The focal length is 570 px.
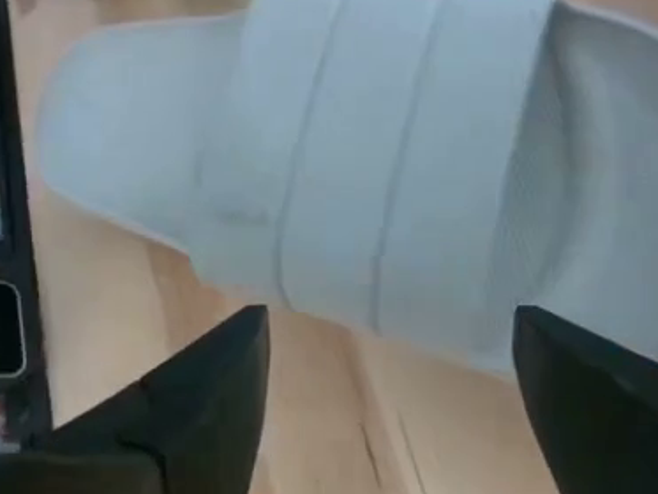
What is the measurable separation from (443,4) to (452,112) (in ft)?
0.09

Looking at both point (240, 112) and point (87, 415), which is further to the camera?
point (240, 112)

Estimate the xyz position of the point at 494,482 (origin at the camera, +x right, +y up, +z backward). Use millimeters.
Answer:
(45, -64, -155)

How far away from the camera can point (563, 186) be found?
148mm

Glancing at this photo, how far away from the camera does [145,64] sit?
0.695 ft

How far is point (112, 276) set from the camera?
9.49 inches

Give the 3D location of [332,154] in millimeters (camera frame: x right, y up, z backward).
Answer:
(1, 22, -133)

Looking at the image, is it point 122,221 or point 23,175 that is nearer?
point 122,221

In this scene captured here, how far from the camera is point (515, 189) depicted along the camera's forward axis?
0.14 meters

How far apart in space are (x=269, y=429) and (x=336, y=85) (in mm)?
115

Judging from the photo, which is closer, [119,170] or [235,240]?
[235,240]

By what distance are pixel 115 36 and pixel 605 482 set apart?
22.5 centimetres

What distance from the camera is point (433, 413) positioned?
16.7 cm

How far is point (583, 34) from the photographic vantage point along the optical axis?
147mm

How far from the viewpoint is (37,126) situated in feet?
0.78

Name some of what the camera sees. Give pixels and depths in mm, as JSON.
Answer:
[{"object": "grey slide", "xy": [426, 182], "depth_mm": 126}]

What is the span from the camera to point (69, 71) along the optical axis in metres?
0.23
